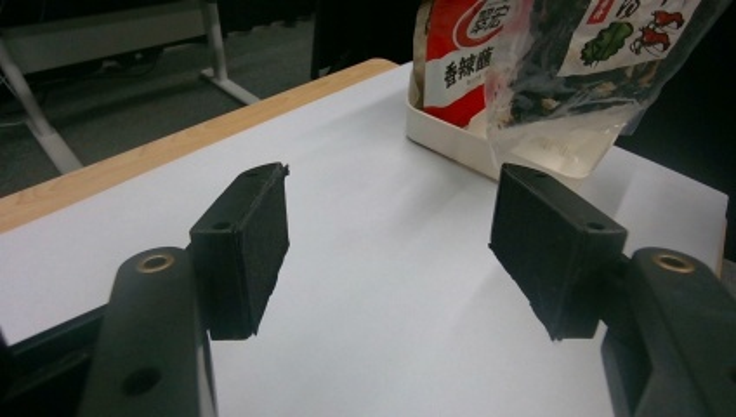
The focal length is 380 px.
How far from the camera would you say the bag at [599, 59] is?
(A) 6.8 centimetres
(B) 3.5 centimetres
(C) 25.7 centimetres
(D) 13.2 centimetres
(C)
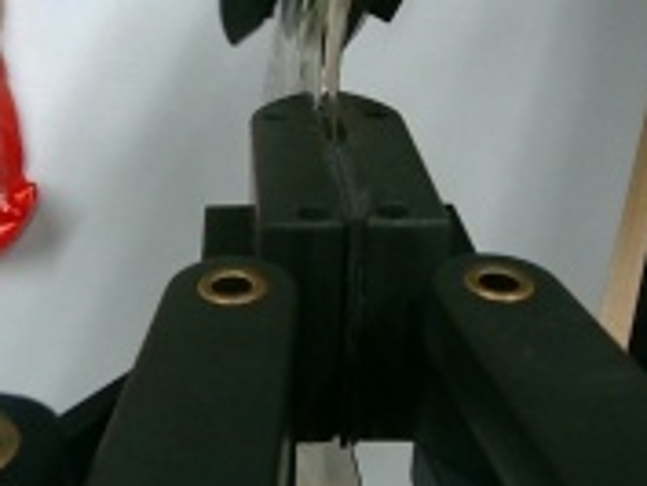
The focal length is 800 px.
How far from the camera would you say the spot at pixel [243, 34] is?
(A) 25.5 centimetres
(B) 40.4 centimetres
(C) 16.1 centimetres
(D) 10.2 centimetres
(C)
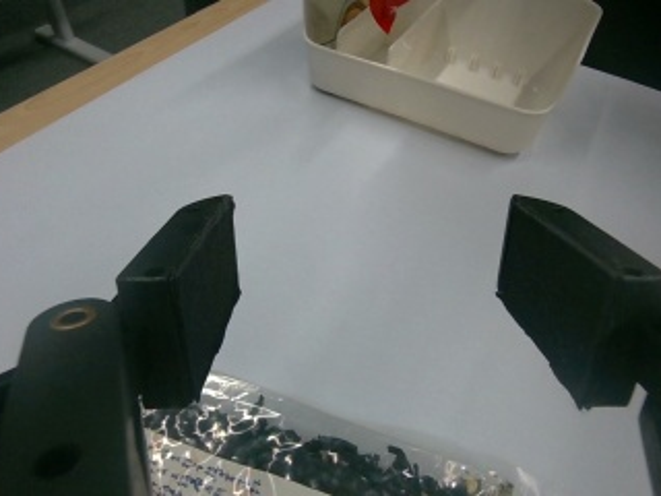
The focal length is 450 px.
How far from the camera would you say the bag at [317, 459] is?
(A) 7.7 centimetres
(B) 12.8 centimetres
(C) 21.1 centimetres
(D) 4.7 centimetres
(C)
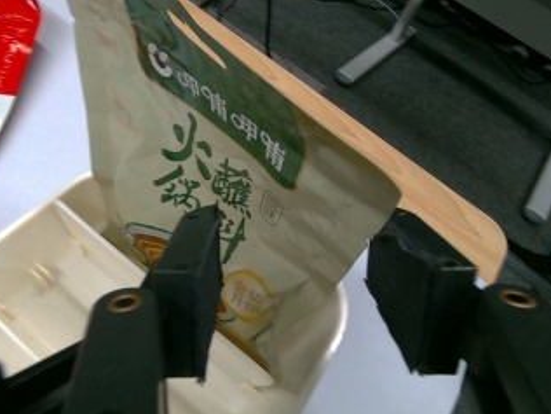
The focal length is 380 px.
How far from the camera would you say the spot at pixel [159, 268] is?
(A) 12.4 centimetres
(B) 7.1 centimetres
(B)
